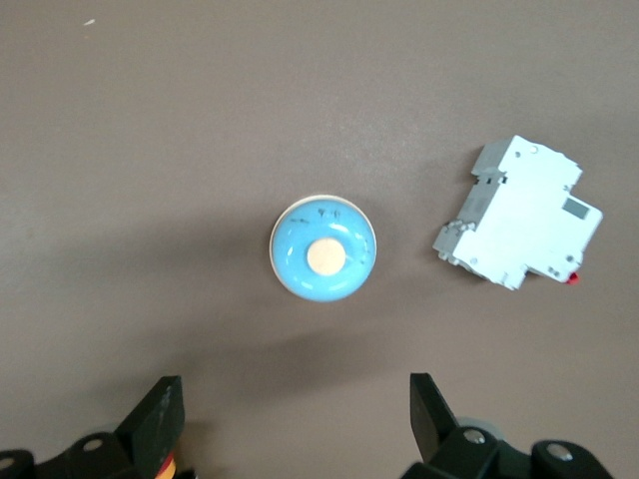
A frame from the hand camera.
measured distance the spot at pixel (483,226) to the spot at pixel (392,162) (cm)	6.6
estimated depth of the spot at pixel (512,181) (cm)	20.7
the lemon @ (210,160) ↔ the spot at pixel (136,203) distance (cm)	Not in the image
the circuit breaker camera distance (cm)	21.0
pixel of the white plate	White plate not found
